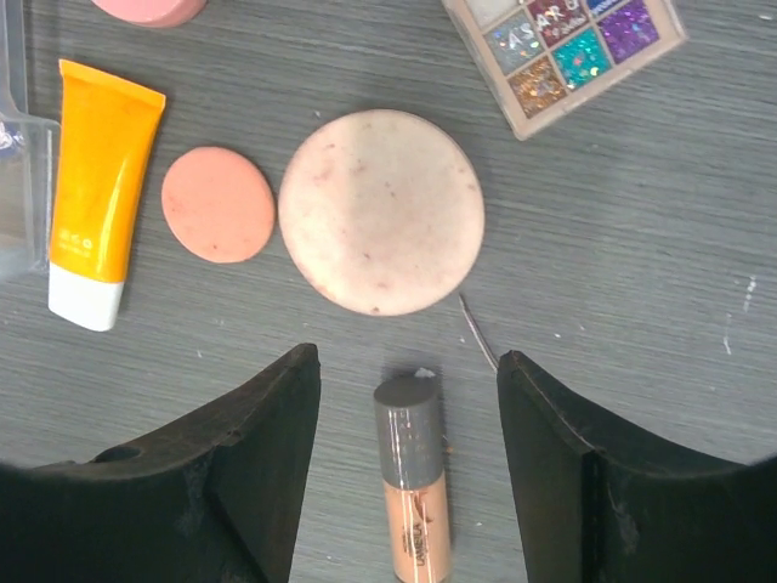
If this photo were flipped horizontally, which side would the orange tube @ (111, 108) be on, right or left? right
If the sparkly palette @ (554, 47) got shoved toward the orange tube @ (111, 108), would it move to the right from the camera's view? no
